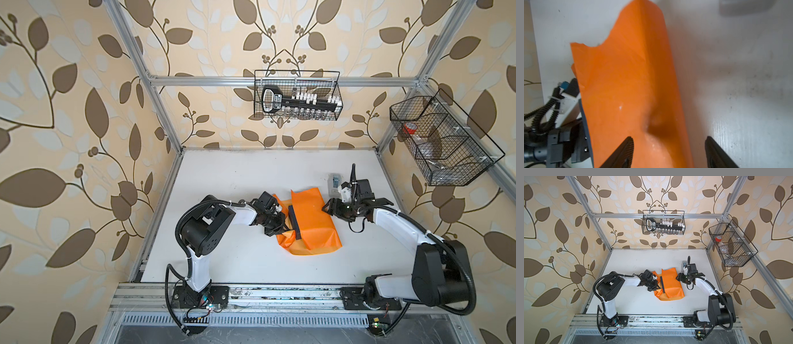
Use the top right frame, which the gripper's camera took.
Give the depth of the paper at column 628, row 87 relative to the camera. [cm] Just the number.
12.0
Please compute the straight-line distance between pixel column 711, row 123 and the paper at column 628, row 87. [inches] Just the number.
4.7
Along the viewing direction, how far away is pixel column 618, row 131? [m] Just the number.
0.135
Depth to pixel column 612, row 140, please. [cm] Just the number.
14.3
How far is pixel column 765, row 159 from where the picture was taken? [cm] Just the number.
11.4
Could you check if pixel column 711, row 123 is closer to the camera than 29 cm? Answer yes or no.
Yes
